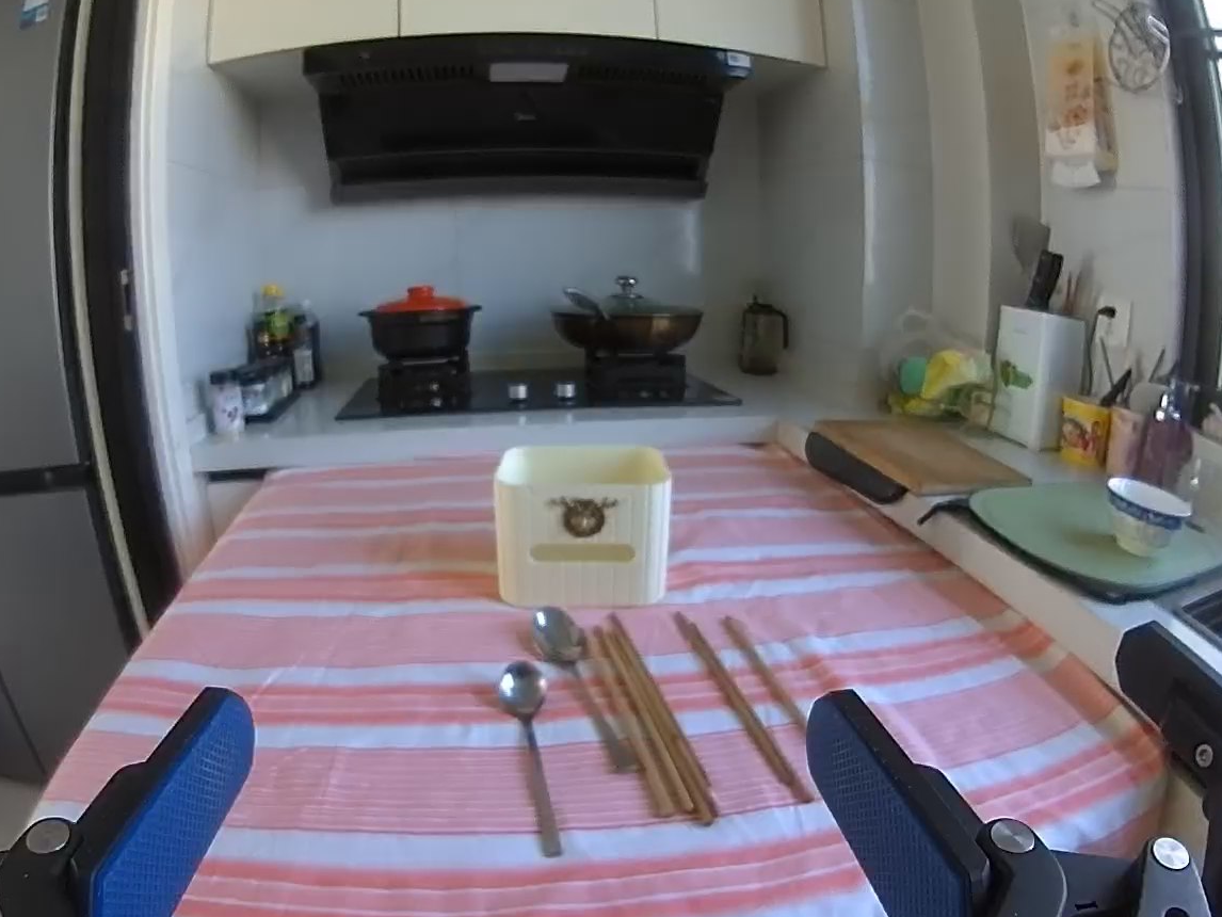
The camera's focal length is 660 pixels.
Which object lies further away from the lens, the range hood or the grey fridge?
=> range hood
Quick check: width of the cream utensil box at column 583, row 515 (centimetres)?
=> 15.8
